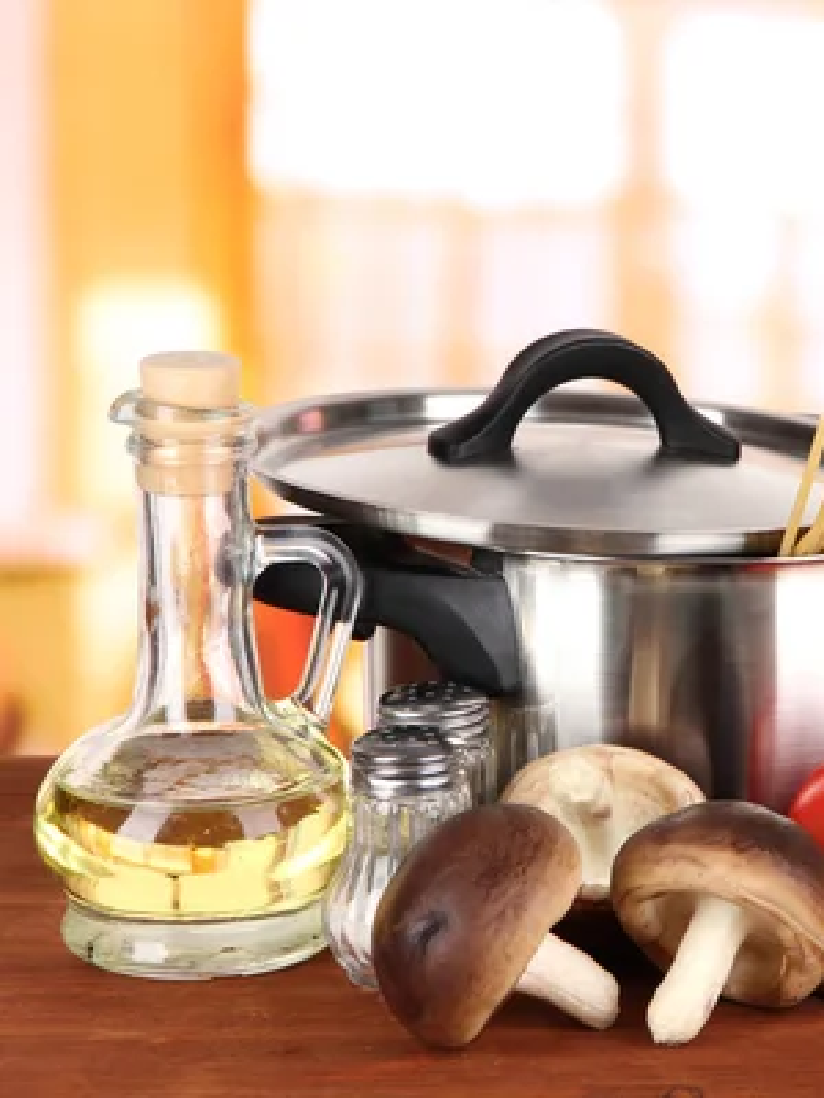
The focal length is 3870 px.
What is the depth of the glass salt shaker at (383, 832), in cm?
110.1
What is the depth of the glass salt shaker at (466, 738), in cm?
114.0
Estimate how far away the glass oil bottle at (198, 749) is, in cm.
111.3
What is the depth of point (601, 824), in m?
1.145
